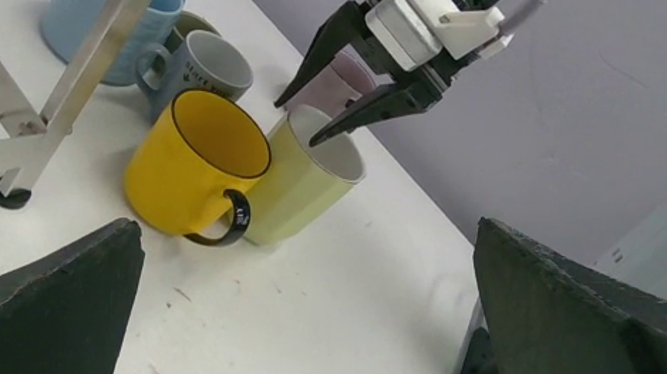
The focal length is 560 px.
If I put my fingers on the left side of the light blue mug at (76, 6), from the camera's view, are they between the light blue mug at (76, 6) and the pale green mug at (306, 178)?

no

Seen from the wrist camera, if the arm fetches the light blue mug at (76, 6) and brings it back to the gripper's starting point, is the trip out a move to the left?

yes

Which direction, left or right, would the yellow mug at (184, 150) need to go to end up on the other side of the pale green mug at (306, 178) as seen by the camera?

right

